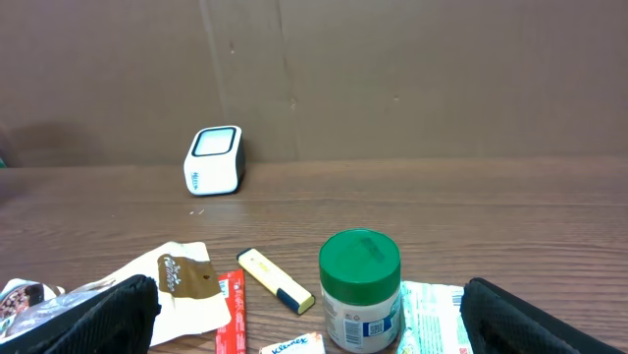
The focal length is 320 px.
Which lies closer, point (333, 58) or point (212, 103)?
point (333, 58)

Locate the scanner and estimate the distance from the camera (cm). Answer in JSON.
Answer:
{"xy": [214, 159], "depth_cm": 53.2}

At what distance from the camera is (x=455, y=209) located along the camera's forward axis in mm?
439

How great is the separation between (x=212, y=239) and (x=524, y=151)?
547mm

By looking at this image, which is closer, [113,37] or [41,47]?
[113,37]

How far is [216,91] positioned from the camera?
630mm

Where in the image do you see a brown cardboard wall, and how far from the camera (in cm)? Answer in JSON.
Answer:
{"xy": [392, 79], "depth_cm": 55.5}

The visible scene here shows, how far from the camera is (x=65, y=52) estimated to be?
0.661 meters

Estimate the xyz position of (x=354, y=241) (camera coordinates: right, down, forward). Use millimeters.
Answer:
(37, 55, 269)

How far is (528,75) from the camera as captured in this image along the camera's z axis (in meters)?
0.511

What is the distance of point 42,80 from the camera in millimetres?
703

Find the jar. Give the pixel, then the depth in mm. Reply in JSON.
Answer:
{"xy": [360, 290], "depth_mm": 227}

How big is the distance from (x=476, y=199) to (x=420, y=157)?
0.164m

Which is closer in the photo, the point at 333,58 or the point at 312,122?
the point at 333,58

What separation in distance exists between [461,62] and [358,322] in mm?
462

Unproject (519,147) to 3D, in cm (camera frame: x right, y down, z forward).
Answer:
(37.1, -4.9, 56.2)

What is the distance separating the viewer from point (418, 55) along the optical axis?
1.740 ft

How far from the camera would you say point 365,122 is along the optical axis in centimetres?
59.8

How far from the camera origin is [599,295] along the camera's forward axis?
292mm

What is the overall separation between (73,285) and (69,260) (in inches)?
2.59
